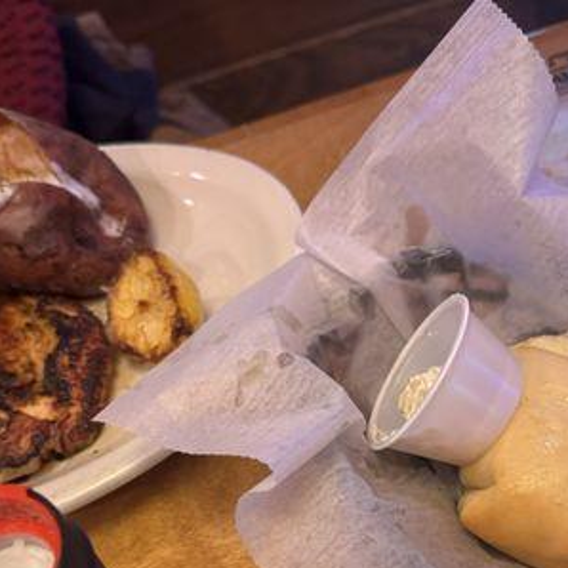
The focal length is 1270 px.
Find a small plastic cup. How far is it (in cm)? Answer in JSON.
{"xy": [454, 391], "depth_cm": 44.2}
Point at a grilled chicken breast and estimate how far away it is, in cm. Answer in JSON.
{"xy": [21, 393], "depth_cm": 56.7}
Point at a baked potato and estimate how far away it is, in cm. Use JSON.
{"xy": [23, 214], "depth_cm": 58.5}
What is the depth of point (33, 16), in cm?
74.7
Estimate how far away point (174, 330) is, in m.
0.576
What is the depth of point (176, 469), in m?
0.551
